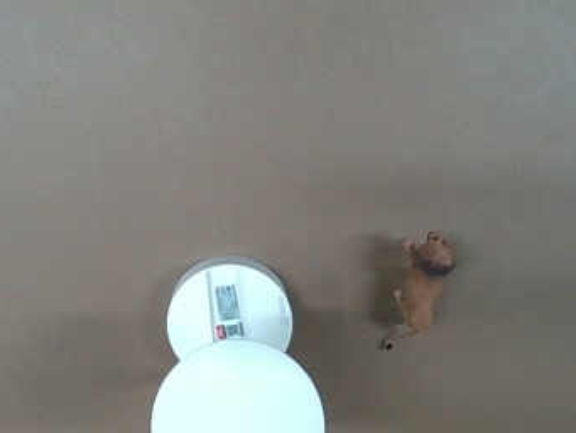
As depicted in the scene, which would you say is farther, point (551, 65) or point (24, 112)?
point (551, 65)

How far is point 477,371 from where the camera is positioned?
67.1 cm

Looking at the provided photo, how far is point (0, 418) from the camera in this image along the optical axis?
0.630 m

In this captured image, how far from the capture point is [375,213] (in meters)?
0.636

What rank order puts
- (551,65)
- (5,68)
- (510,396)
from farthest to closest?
1. (510,396)
2. (551,65)
3. (5,68)

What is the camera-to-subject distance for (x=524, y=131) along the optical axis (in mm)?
637

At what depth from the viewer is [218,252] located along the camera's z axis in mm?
626

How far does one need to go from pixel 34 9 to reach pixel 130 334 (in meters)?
0.311

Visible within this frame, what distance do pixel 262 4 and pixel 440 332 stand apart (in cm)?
35.3

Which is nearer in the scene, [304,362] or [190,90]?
[190,90]

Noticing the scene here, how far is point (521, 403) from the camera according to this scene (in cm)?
68.1

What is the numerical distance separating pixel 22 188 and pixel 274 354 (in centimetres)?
30.8

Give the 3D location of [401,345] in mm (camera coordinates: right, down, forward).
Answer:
(112, 130, 659)

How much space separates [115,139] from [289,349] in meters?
0.263

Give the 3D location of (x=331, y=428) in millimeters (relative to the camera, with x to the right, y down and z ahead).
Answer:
(45, 219, 667)

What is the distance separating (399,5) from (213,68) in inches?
6.77

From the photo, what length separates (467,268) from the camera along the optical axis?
653 mm

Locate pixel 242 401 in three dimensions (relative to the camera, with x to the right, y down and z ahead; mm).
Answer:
(-31, 125, 433)

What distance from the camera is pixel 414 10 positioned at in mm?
609

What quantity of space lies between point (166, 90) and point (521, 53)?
320 mm

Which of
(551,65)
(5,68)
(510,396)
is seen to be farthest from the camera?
(510,396)

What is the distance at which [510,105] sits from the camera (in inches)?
24.87
